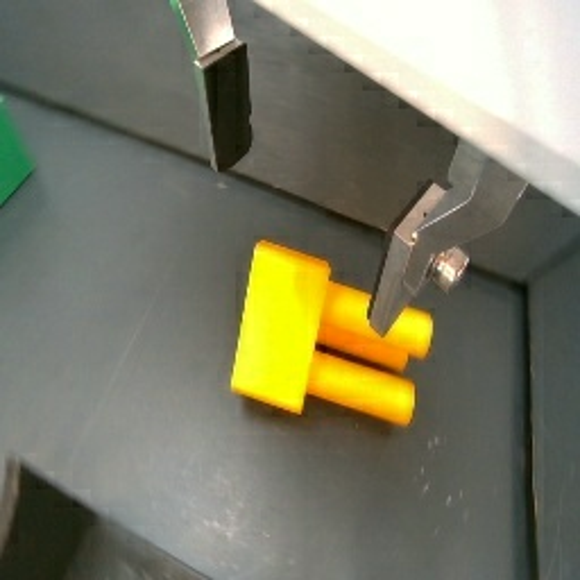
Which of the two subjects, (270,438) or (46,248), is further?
(46,248)

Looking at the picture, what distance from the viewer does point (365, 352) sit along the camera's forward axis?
8.52 inches

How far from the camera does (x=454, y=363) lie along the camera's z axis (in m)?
0.23

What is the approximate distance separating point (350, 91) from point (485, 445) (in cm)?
20.3

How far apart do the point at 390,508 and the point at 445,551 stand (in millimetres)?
31

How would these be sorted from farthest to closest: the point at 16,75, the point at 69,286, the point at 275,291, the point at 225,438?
the point at 16,75 > the point at 69,286 > the point at 225,438 > the point at 275,291

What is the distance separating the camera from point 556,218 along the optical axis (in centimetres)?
24.2

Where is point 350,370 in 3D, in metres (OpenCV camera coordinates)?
(0.037, 0.034, 0.198)

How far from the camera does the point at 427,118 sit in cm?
25.4

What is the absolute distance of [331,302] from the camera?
189 mm

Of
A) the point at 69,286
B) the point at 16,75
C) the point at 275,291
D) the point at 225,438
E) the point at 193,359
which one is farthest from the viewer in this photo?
the point at 16,75

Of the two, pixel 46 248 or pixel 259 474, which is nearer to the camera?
pixel 259 474

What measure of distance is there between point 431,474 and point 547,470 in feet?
0.20

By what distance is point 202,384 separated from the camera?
223 millimetres

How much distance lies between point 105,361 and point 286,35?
221 millimetres

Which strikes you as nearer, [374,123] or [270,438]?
[270,438]

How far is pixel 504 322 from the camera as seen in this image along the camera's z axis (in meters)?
0.25

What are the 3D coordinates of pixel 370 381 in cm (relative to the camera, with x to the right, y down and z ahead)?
(4.8, 3.8, 19.6)

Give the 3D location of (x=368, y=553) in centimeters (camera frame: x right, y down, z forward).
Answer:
(4.5, 10.4, 18.4)

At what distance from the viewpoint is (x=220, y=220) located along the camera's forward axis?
0.933ft

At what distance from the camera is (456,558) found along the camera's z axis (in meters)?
0.18

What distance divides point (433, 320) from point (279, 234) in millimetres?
124

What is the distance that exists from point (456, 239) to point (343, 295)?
0.10 m
